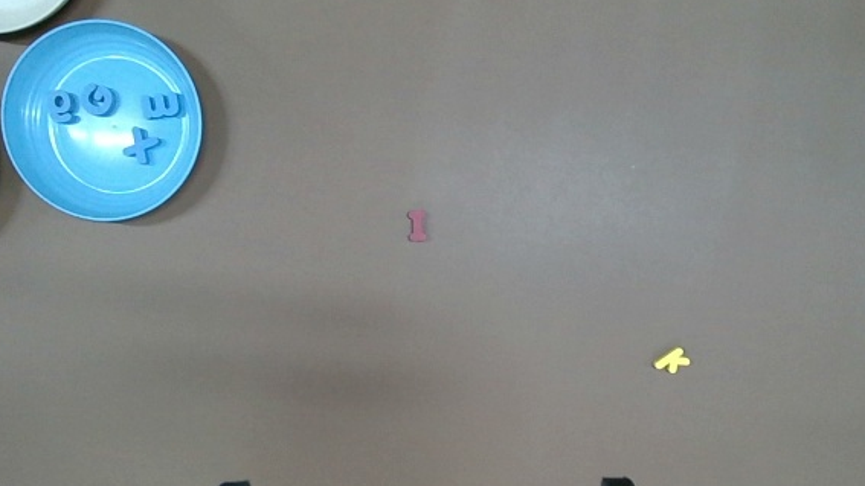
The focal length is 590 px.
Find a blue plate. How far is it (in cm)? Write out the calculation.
Location: (102, 115)
Opposite edges: (102, 20), (102, 220)
Size in the image = 220 - 20 = 200 px
Actual size ≈ 19.7 cm
Depth = focal length × actual size / size in the image = 590 × 19.7 / 200 = 58.1 cm
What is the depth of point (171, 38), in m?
0.60
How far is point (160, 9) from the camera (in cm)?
60.0
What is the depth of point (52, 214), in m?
0.61
